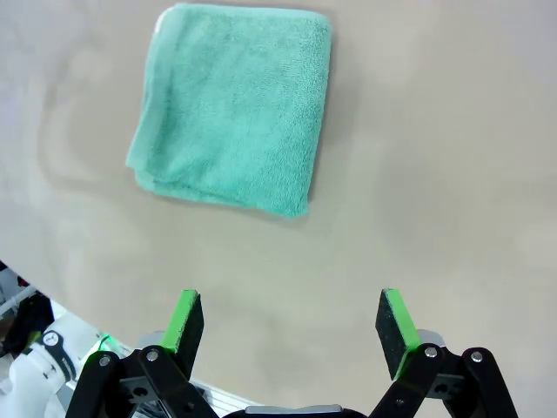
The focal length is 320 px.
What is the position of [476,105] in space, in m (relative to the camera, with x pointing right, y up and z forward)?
(0.175, 0.098, 0.230)

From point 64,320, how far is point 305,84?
70.4 cm

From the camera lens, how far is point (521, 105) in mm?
218

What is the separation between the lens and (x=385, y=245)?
0.939ft

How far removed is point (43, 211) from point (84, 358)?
376mm

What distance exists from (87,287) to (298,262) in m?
0.32

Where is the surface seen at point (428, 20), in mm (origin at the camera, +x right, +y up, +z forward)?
(131, 172, 218)

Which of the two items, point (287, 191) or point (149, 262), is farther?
point (149, 262)

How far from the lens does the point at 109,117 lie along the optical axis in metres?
0.31

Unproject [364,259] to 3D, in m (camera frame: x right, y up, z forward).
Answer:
(0.081, -0.041, 0.294)

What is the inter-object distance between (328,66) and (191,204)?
189mm

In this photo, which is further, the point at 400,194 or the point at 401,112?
the point at 400,194

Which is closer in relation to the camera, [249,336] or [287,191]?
[287,191]

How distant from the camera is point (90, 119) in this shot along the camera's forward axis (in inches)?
12.55

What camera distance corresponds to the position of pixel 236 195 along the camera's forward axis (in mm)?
286

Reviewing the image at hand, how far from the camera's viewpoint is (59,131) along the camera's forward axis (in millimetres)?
335

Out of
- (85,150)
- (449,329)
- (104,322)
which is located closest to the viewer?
(449,329)

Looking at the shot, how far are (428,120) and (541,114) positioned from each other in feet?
0.41

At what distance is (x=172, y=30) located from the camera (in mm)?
258

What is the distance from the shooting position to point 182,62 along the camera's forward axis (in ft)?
0.89

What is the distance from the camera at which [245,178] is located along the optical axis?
283 mm

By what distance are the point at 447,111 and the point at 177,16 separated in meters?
0.27

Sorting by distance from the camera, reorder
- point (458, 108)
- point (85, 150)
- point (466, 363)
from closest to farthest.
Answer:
point (466, 363) → point (458, 108) → point (85, 150)
